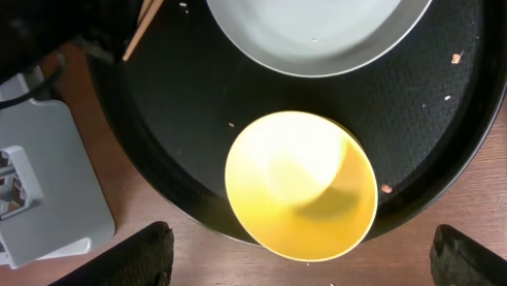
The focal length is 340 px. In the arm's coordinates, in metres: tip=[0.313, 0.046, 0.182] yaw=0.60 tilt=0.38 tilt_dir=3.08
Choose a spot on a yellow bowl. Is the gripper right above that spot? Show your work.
Yellow bowl: at (299, 173)
Spot straight below the gripper: (371, 117)
Offset right in the picture: about -0.060 m
Offset up in the picture: about -0.054 m
Picture right, in the arm's axes = (cos(yaw), sin(yaw)) = (cos(0.60), sin(0.60)) = (0.825, 0.565)
Picture up, in the arm's axes = (-sin(yaw), cos(yaw)) = (-0.565, 0.825)
Move = offset right * picture right + offset up * picture up = -0.060 * (0.825, 0.565) + (-0.054) * (-0.565, 0.825) = (-0.019, -0.078) m
New position = tip + move = (0.313, 0.046) + (-0.019, -0.078) = (0.294, -0.032) m
Length of the move = sqrt((-0.019)^2 + (-0.078)^2) = 0.080 m
Lined up (within 0.02 m)? 0.080 >= 0.02, so no
